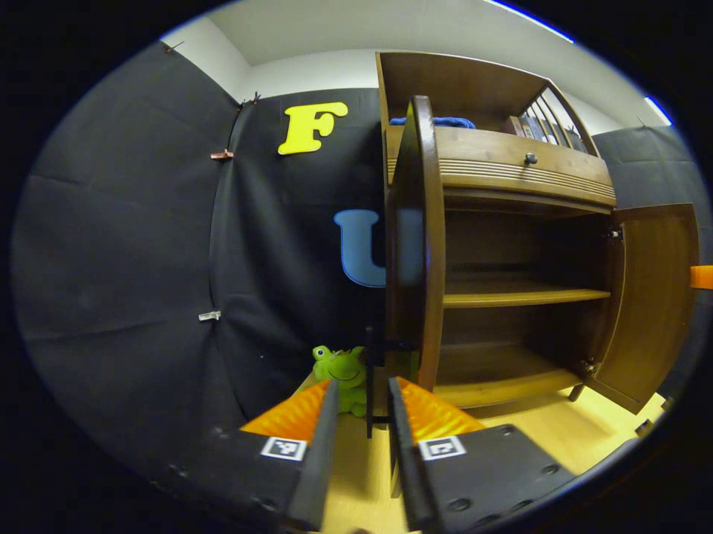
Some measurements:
- depth from camera for the spot at pixel (327,271)
- It's about 86.4 centimeters away.
- Work out how far the spot at pixel (305,111) is from the camera's viewpoint.
- About 83.1 centimeters.
- How far is the spot at pixel (362,302) located from the spot at pixel (279,368)?
- The distance is about 50.4 centimeters.
- From the camera, how far is the spot at pixel (493,299)?
- Depth: 37.4 centimeters.
- Please tell me the depth of the spot at pixel (362,302) as seen from the camera.
- Depth: 86.1 centimeters.
- Let me check the distance from the spot at pixel (278,331) to the spot at pixel (305,111).
- Roughly 109.0 centimeters in a straight line.
- From this vantage point, how far off is the spot at pixel (231,391)?
- The camera is 79.6 centimeters from the spot at pixel (231,391).
